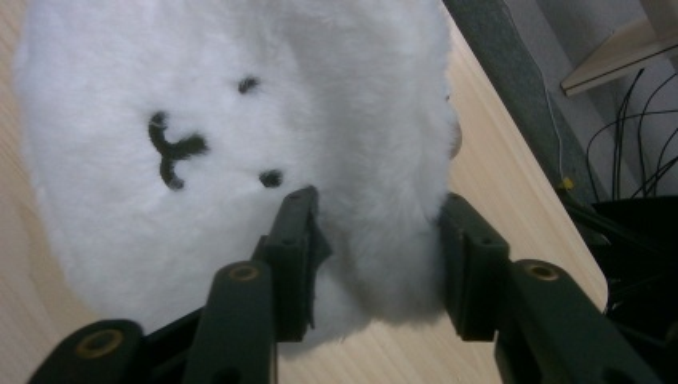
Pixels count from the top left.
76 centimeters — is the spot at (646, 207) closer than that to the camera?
no
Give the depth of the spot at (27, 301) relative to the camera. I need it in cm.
17.5 centimeters
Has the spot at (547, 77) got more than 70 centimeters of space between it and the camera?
yes
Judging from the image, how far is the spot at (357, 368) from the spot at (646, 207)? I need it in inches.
52.0 inches
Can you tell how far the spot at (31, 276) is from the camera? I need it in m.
0.176 meters
